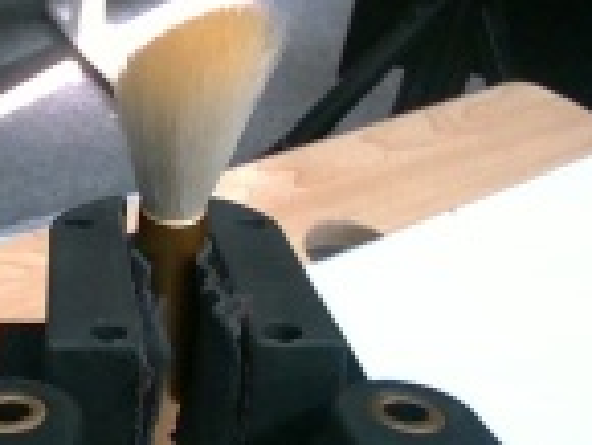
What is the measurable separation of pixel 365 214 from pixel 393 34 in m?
1.090

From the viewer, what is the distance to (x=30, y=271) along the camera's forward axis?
40.3cm

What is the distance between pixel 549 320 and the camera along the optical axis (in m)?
0.431

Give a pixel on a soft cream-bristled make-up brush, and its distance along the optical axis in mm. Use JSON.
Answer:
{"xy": [193, 104], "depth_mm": 89}

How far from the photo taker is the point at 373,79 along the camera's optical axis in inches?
61.65

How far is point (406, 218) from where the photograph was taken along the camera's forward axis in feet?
1.656

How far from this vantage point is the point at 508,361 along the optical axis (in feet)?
1.322

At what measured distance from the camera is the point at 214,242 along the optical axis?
99mm

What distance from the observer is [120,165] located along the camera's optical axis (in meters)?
1.528

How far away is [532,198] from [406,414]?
1.464ft

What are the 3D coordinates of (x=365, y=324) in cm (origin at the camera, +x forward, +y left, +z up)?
(40.0, -2.8, -4.4)

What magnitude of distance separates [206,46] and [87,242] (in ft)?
0.084

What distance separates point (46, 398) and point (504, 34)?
1.533 metres

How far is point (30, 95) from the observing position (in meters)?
1.636

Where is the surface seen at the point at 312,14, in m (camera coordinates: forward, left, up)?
(2.101, -0.027, 0.474)
